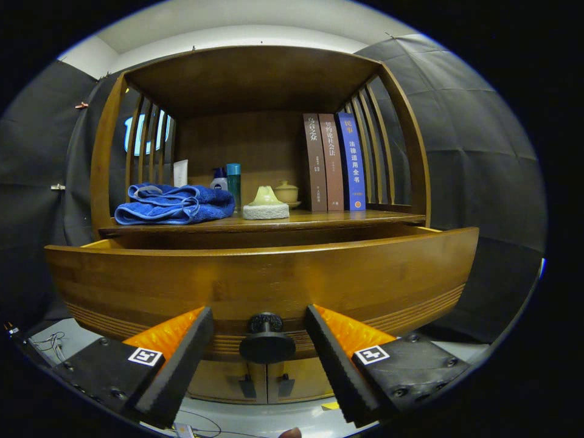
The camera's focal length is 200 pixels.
how far between pixel <297, 134> and pixel <365, 263>
Report lengths in meters. Return JSON. Answer: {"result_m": 0.553}
how far between pixel <301, 211> and pixel <249, 82>
Report lengths in meters. Return JSON. Answer: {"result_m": 0.393}
how far between pixel <258, 215> and pixel <321, 219>
Report lengths in meters. Return JSON. Answer: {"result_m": 0.092}
How far away does pixel <258, 215> sit from the point where this was shot? Report lengths in meters. Return JSON. Answer: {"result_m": 0.292}
Pixel <249, 82> closer than pixel <321, 219>? Return JSON. Answer: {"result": false}
Depth to pixel <297, 134>, please. Report lengths in meters. Return JSON. Answer: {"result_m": 0.581}
